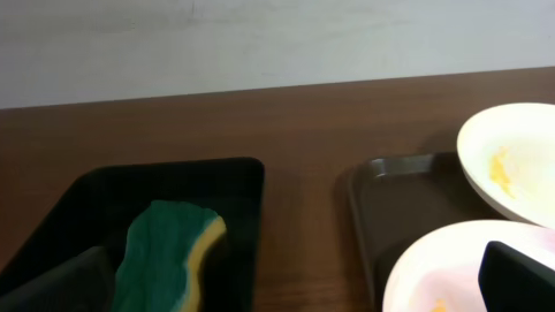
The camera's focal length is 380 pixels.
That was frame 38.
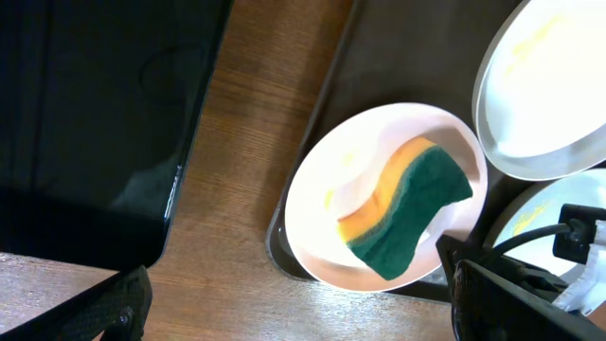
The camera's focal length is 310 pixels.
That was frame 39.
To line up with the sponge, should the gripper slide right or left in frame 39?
Right
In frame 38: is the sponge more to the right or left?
Left
